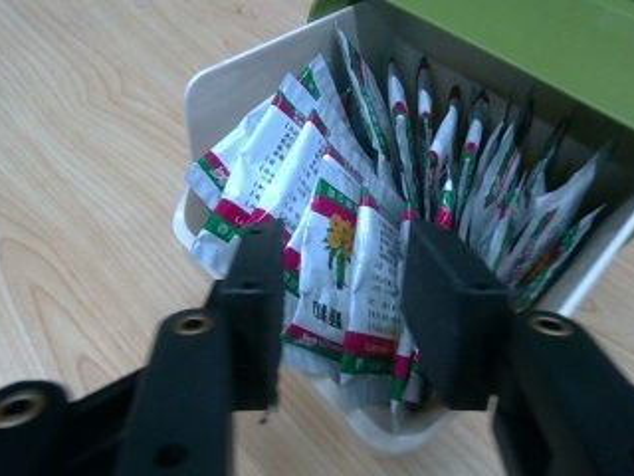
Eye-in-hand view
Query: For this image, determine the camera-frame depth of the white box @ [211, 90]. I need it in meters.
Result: 0.158 m
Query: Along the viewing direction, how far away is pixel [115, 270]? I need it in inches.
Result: 8.8 in
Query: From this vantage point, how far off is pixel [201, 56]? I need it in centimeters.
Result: 36.3 cm
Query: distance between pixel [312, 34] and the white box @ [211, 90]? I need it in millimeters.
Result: 50 mm
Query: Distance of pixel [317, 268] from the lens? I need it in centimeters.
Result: 15.6 cm
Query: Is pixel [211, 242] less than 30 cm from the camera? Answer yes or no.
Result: Yes
